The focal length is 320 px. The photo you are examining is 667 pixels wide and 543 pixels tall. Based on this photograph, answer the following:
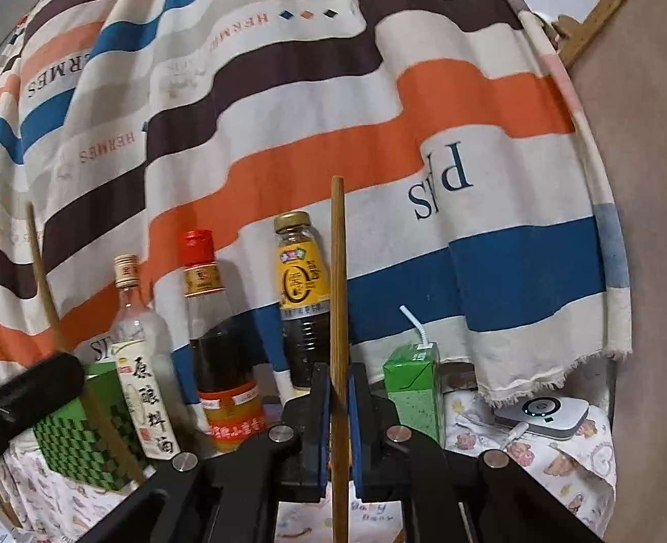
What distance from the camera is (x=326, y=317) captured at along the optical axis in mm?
254

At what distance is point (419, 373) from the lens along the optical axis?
0.234 meters

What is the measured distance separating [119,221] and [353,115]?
12.98 inches

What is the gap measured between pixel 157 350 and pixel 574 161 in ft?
1.458

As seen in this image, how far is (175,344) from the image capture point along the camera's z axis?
0.307m

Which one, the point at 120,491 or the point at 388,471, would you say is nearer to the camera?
the point at 388,471

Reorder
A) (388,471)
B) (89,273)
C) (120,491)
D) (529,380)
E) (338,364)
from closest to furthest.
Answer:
(388,471)
(338,364)
(529,380)
(120,491)
(89,273)

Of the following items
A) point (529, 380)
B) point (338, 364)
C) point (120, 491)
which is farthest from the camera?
point (120, 491)

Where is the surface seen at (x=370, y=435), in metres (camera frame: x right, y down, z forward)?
(0.010, 0.045, 0.078)

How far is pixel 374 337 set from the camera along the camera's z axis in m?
0.303

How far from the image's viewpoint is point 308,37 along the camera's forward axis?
0.285 metres

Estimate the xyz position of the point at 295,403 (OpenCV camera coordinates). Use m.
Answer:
(-0.013, 0.043, 0.097)

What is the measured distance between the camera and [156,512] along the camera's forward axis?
4.6 centimetres

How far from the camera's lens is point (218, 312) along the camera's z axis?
288 mm

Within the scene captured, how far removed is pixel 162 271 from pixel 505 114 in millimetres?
368

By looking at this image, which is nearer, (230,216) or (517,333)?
(517,333)

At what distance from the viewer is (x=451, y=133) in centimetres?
19.4

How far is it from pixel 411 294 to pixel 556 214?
0.155 metres

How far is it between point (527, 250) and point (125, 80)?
1.806 ft

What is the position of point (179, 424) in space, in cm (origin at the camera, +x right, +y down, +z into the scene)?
(-17.4, 16.7, 28.8)

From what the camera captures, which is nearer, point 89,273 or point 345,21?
point 345,21

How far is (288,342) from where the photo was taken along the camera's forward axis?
0.259 meters

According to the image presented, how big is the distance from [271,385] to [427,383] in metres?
0.169
